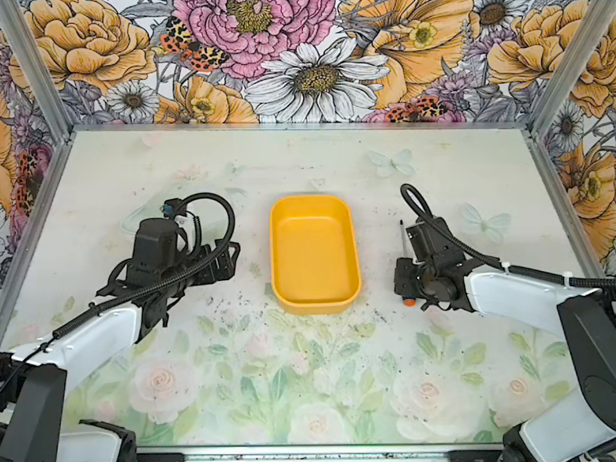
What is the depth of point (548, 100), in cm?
119.2
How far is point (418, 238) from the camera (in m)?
0.786
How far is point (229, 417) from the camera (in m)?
0.816
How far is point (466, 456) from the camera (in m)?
0.771
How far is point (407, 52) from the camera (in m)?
1.121
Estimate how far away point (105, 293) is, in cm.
64.9
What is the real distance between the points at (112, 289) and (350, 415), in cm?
44.3
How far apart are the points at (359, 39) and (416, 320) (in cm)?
59.4
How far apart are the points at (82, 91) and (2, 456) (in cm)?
92.9
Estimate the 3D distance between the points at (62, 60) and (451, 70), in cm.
88.9
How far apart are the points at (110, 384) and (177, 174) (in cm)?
46.6
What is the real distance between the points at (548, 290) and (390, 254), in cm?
46.4
